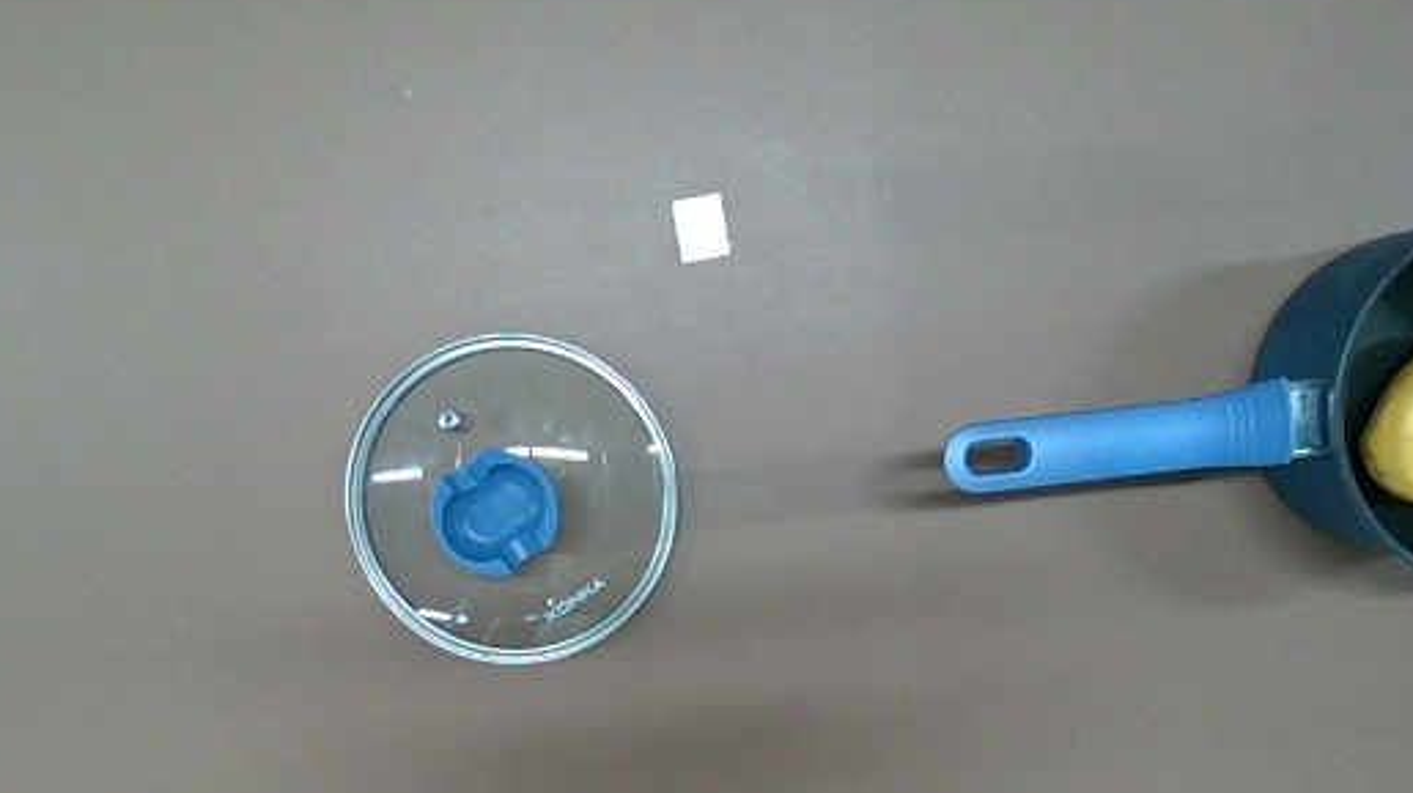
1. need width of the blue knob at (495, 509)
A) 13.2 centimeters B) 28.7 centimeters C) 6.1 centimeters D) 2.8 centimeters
C
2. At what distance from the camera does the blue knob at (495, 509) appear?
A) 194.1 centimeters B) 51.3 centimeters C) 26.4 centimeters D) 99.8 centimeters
B
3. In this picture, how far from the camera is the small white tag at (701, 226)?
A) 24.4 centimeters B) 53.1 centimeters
B
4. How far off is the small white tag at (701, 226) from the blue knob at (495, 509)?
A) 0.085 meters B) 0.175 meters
B
